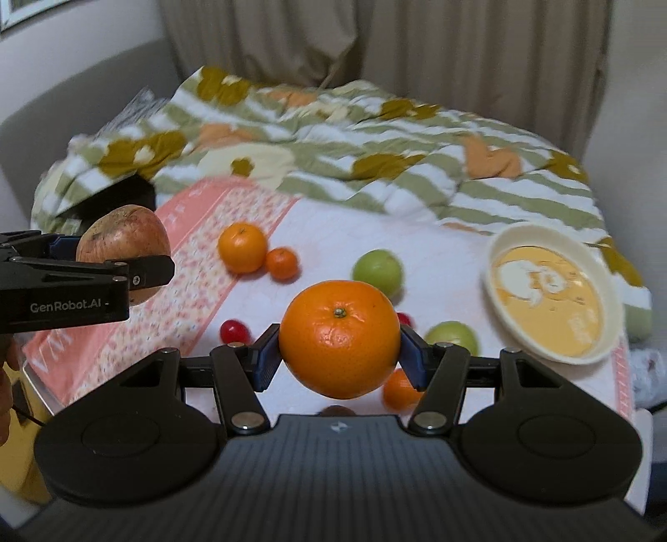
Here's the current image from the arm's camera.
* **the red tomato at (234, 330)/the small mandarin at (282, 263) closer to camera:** the red tomato
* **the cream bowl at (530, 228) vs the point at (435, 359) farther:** the cream bowl at (530, 228)
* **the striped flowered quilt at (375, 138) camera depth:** 94 cm
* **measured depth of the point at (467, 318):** 30 cm
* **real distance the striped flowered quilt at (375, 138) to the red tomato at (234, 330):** 84 cm
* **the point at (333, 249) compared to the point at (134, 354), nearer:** the point at (134, 354)
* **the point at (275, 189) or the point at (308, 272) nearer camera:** the point at (308, 272)
